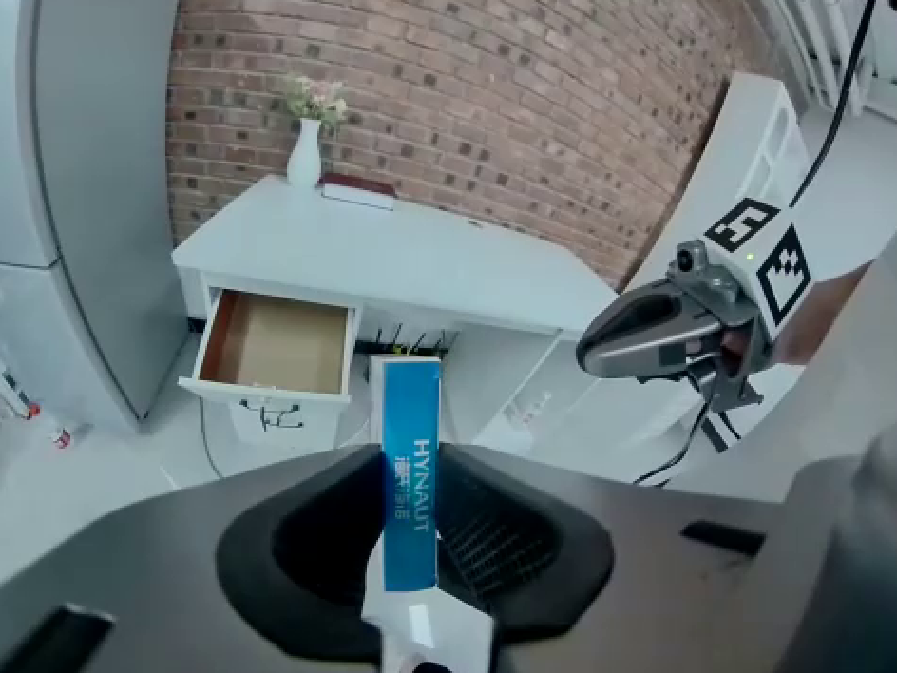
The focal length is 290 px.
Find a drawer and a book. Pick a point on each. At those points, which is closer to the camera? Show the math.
Drawer: at (270, 352), depth ≈ 65.6 cm
Book: at (356, 189), depth ≈ 85.1 cm
Depths: 65.6 < 85.1
Closer to the camera: drawer
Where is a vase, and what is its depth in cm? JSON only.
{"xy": [305, 158], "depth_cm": 82.0}
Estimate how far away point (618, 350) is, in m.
0.187
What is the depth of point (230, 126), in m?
0.798
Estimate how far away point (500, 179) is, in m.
1.079
